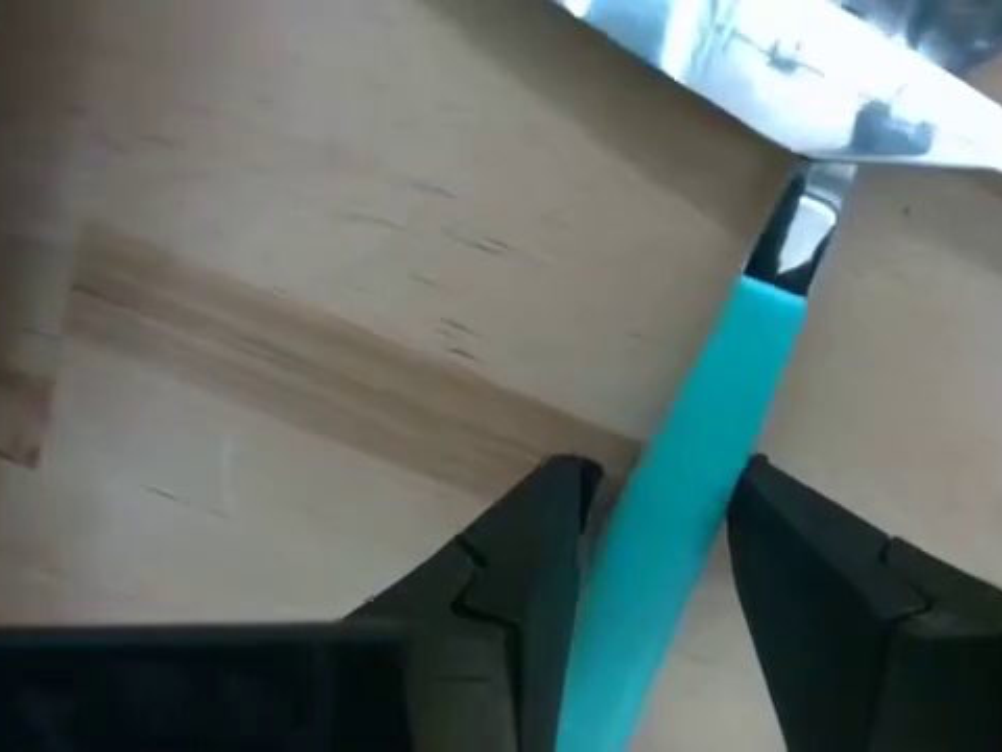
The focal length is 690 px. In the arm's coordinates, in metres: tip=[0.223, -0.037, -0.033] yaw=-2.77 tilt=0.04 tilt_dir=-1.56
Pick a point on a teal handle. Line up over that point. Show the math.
Teal handle: at (685, 491)
Going straight down, the gripper lands at: (668, 491)
Offset right in the picture ≈ 0.000 m
Offset up in the picture ≈ 0.009 m
Picture right, in the arm's axes = (cos(yaw), sin(yaw)) = (cos(-2.77), sin(-2.77)) = (-0.932, -0.363)
Picture up, in the arm's axes = (-sin(yaw), cos(yaw)) = (0.363, -0.932)
Move = offset right × picture right + offset up × picture up = 0.000 × (-0.932, -0.363) + 0.009 × (0.363, -0.932) = (0.003, -0.008) m
New position = tip + move = (0.223, -0.037) + (0.003, -0.008) = (0.226, -0.045) m
Distance to move = √(0.003² + (-0.008)²) = 0.009 m
Already lined up (within 0.02 m)? 0.009 < 0.02, so yes
